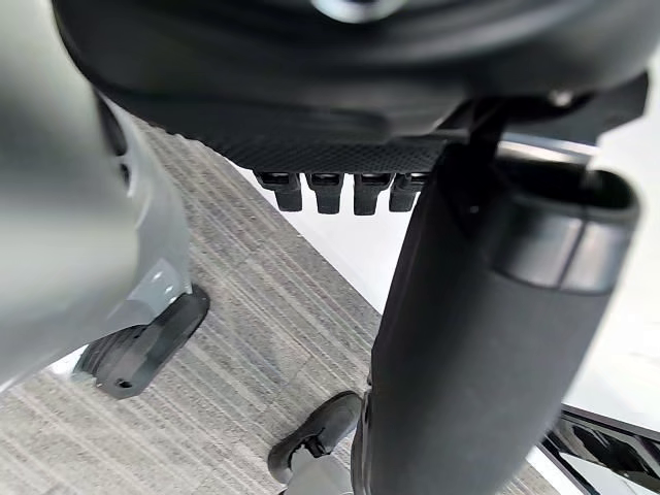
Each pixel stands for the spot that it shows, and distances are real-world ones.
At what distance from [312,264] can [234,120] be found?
21.31 inches

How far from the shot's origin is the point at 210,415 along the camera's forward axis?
20.67 inches

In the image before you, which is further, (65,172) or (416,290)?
(65,172)

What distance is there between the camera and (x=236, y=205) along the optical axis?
1.853ft

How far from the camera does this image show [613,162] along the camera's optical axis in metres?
0.14

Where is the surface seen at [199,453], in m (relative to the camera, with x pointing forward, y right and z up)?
(0.516, -0.247, -0.326)

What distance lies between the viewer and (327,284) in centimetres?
59.4

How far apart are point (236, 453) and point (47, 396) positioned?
0.31m

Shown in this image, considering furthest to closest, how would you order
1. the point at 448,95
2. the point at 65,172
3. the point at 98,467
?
the point at 98,467, the point at 65,172, the point at 448,95

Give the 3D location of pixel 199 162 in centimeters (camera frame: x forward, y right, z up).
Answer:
(55.6, -26.4, 17.9)

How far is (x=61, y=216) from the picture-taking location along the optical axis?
120mm

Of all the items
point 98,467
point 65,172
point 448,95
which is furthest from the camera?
point 98,467

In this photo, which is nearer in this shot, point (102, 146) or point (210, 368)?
point (102, 146)

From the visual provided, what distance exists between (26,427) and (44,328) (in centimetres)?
55.7

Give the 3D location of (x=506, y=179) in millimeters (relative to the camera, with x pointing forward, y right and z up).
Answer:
(39, 20, 10)

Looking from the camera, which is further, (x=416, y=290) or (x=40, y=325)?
(x=40, y=325)

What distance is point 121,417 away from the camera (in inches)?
19.47

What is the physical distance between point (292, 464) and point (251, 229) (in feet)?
1.37

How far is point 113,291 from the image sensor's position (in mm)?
171

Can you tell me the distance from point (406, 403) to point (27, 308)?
0.15 m

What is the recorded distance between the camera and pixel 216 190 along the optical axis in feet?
1.83

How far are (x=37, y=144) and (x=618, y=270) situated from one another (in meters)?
0.17

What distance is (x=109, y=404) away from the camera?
0.49m
